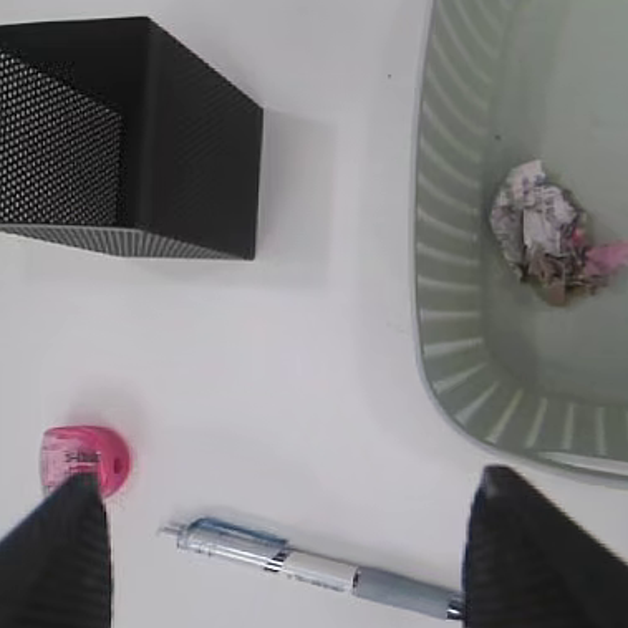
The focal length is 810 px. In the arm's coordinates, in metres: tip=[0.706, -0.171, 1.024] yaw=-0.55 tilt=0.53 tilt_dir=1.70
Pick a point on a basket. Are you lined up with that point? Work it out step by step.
Basket: at (453, 355)
Where the gripper would land: (429, 392)
Offset right in the picture ≈ 0.002 m
Offset up in the picture ≈ 0.010 m
Picture right, in the arm's axes = (cos(yaw), sin(yaw)) = (cos(-0.55), sin(-0.55)) = (0.853, -0.523)
Picture up, in the arm's axes = (-sin(yaw), cos(yaw)) = (0.523, 0.853)
Move = offset right × picture right + offset up × picture up = 0.002 × (0.853, -0.523) + 0.010 × (0.523, 0.853) = (0.007, 0.007) m
Target = tip + move = (0.706, -0.171) + (0.007, 0.007) = (0.713, -0.164) m
Length of the move = √(0.007² + 0.007²) = 0.010 m
Lined up (within 0.02 m)? 0.010 < 0.02, so yes
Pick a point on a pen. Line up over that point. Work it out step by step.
Pen: at (320, 570)
Where the gripper would land: (429, 392)
Offset right in the picture ≈ -0.060 m
Offset up in the picture ≈ -0.088 m
Picture right, in the arm's axes = (cos(yaw), sin(yaw)) = (cos(-0.55), sin(-0.55)) = (0.853, -0.523)
Picture up, in the arm's axes = (-sin(yaw), cos(yaw)) = (0.523, 0.853)
Move = offset right × picture right + offset up × picture up = -0.060 × (0.853, -0.523) + (-0.088) × (0.523, 0.853) = (-0.097, -0.044) m
Target = tip + move = (0.706, -0.171) + (-0.097, -0.044) = (0.609, -0.215) m
Length of the move = √((-0.097)² + (-0.044)²) = 0.107 m
Lined up before the move (within 0.02 m)? 0.107 ≥ 0.02, so no
